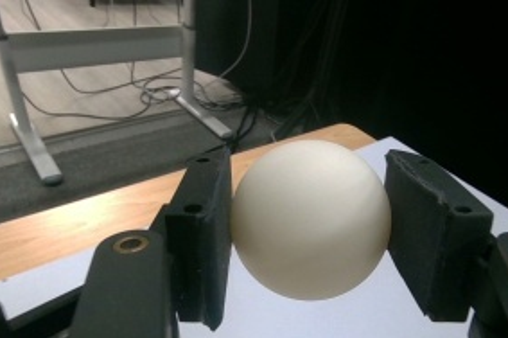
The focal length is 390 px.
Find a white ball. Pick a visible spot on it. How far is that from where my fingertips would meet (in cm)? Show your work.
Where the fingertips would meet: at (300, 198), depth ≈ 10.8 cm
White ball: at (311, 216), depth ≈ 9.8 cm
Ahead = object depth − fingertip depth = 9.8 − 10.8 = -1.0 cm
Right of the fingertips ≈ 0.2 cm
Down from the fingertips ≈ 0.5 cm
Straight-line distance = √(ahead² + right² + down²) = √((-1.0)² + 0.2² + 0.5²) = 1.1 cm
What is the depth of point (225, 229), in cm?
9.9
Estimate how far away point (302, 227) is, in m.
0.098
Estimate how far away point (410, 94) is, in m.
1.422
